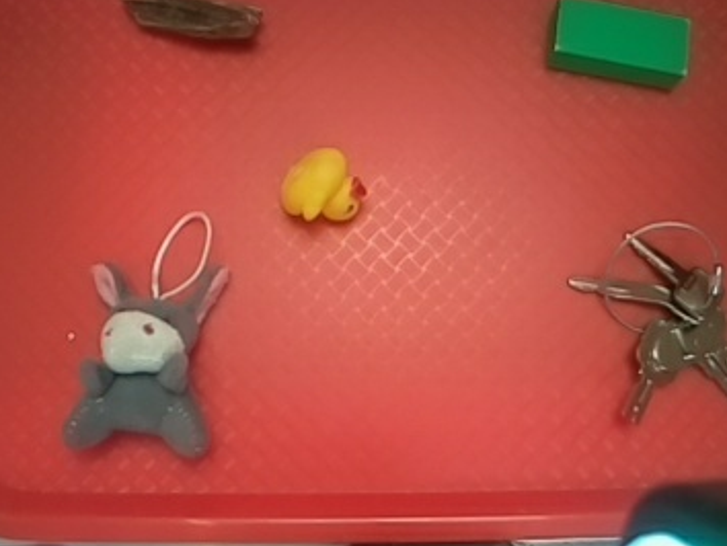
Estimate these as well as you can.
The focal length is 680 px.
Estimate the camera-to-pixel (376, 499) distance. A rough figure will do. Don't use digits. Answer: Twenty-seven centimetres
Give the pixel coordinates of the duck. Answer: (321, 189)
